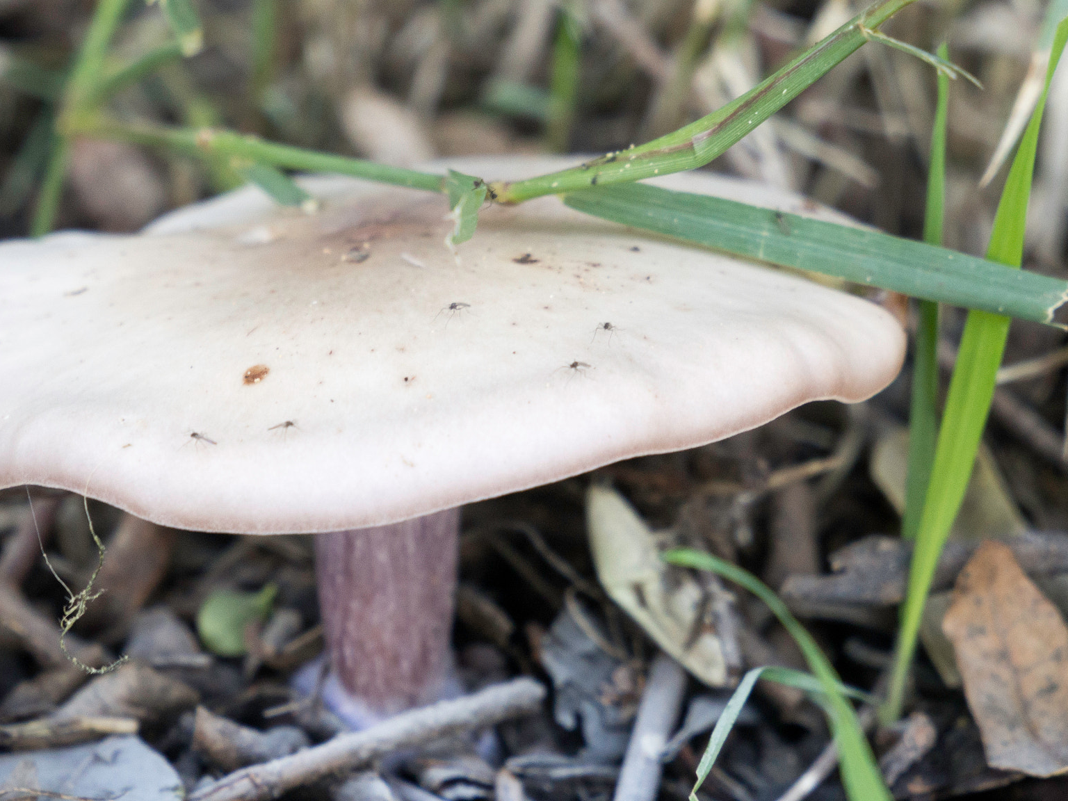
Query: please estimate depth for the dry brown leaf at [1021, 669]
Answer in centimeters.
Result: roughly 11.4 centimeters
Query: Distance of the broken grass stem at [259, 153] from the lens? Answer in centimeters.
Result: roughly 12.8 centimeters
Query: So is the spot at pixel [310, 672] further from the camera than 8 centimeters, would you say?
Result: yep
